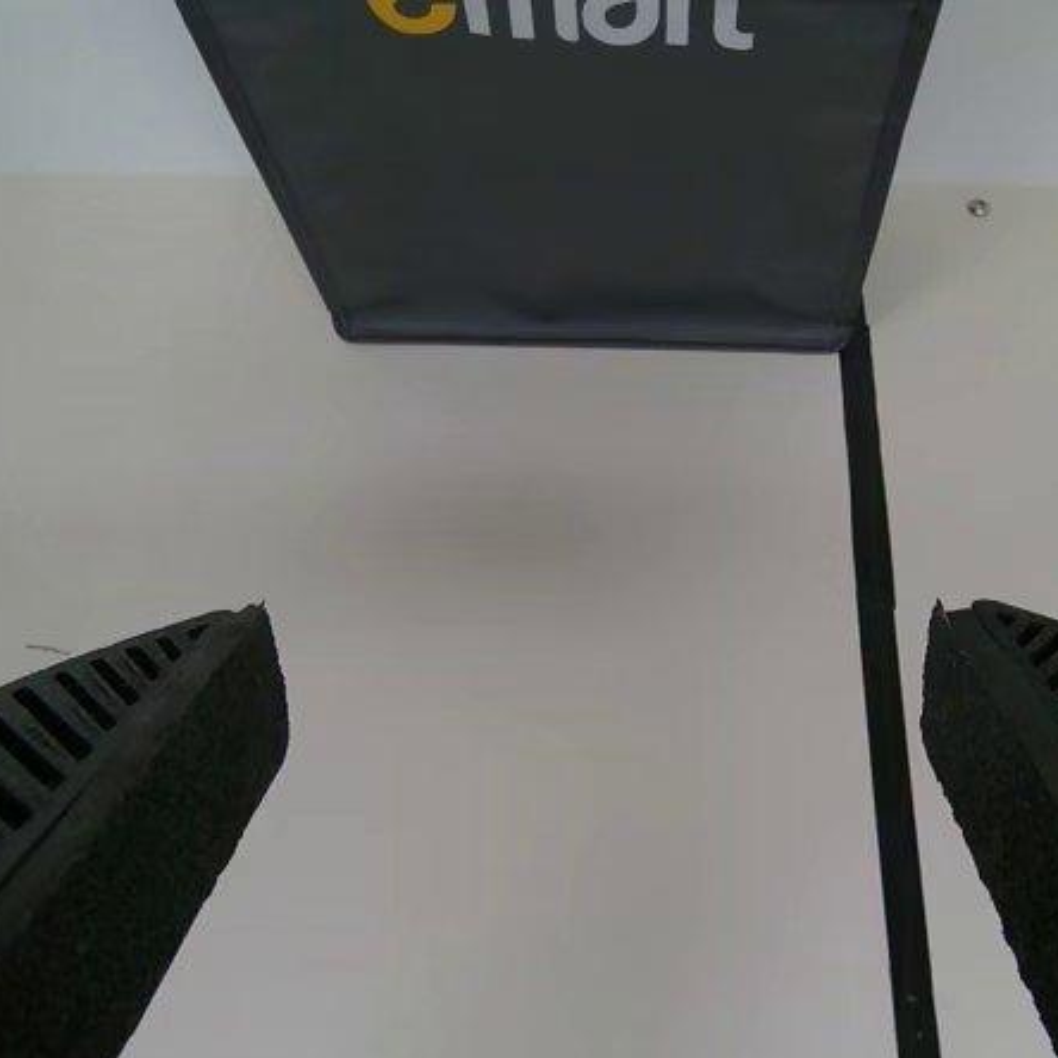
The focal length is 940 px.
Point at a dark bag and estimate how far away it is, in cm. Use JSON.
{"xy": [587, 172], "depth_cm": 43.5}
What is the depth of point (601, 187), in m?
0.443
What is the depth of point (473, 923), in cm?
40.8
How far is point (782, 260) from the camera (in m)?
0.485
